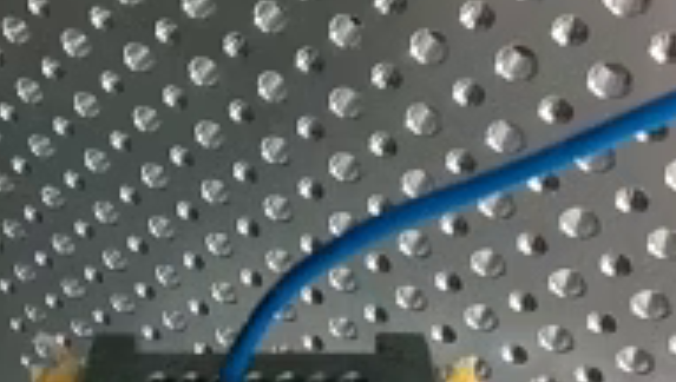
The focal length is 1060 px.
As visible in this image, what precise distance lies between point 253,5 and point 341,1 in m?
0.024

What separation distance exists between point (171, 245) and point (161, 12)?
0.269 ft

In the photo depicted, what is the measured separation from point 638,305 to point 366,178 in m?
0.075

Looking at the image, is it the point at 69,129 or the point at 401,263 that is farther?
the point at 69,129

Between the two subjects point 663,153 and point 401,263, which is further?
point 401,263

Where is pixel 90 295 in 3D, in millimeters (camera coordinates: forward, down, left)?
(358, 36, 85)

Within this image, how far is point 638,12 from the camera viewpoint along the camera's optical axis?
0.751ft

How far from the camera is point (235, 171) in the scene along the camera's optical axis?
0.298m

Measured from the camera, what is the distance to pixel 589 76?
0.240 meters

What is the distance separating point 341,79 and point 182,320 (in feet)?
0.398

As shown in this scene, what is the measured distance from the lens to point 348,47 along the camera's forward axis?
0.259 metres

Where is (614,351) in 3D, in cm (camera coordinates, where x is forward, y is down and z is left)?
(28.4, 4.2, -7.2)

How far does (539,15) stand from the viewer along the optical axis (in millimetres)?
236

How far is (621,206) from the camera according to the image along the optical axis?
0.844ft

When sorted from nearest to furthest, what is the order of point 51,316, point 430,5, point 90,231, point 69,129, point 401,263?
1. point 430,5
2. point 401,263
3. point 69,129
4. point 90,231
5. point 51,316

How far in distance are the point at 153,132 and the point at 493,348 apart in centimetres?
11.3

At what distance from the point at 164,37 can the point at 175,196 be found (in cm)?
5.3

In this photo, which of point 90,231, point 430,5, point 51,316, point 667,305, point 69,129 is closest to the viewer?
point 430,5

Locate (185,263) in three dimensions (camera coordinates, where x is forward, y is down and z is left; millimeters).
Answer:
(329, 23, 48)

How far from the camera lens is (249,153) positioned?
0.956 ft

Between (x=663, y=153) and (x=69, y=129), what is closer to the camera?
(x=663, y=153)

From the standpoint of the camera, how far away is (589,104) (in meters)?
0.244

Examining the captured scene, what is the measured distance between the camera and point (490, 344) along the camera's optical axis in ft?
0.984
